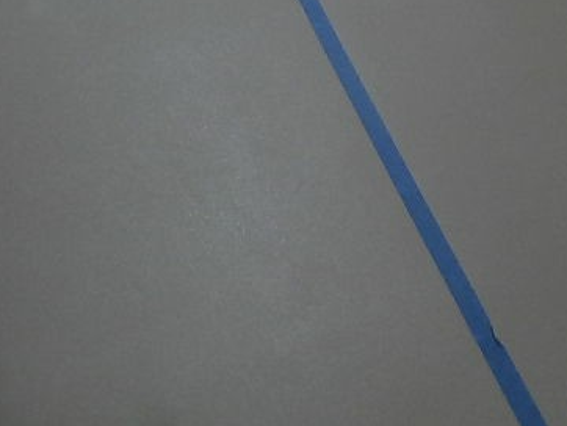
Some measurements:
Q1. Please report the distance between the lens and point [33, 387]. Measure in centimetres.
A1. 27.6 centimetres

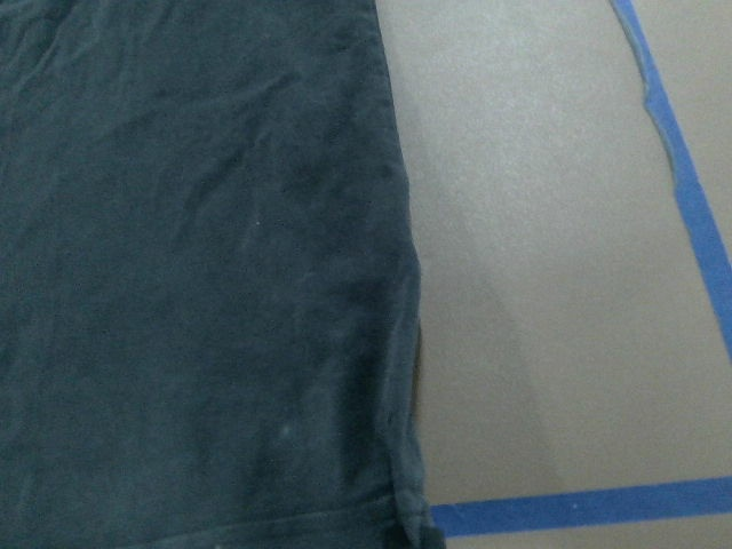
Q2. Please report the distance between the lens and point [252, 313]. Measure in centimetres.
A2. 20.7 centimetres

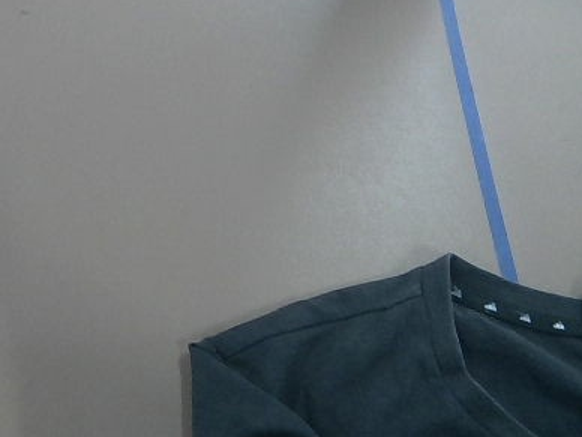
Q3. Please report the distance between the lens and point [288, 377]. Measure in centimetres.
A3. 35.9 centimetres

